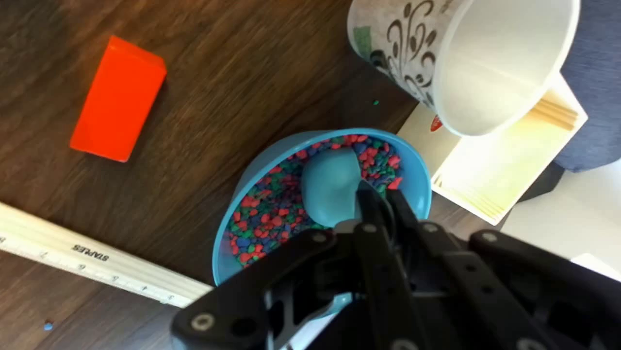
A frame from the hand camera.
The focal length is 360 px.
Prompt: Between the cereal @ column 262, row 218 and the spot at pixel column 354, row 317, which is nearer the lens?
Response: The spot at pixel column 354, row 317.

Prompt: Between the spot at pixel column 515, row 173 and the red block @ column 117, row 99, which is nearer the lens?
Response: The red block @ column 117, row 99.

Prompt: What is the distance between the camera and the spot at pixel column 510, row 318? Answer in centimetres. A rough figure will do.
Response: 8 cm.

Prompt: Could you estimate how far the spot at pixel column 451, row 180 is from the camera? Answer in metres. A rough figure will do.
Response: 0.37 m.

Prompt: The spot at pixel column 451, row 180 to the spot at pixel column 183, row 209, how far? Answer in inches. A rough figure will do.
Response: 10 in.

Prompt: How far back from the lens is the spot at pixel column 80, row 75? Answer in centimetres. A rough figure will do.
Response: 20 cm.

